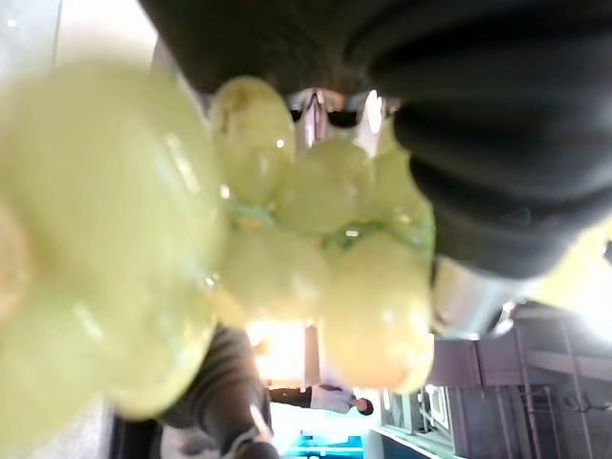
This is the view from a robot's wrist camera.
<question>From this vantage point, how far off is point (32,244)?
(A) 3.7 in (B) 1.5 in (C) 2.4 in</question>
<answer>(C)</answer>
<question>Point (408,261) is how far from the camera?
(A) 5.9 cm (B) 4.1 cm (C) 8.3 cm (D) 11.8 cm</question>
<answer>(C)</answer>
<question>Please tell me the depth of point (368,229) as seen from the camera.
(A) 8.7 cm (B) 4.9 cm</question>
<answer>(A)</answer>
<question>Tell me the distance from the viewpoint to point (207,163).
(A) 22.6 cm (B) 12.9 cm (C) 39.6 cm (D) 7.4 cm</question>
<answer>(D)</answer>
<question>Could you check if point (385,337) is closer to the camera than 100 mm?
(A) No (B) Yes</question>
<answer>(B)</answer>
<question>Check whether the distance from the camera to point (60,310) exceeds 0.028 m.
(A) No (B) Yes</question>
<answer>(B)</answer>
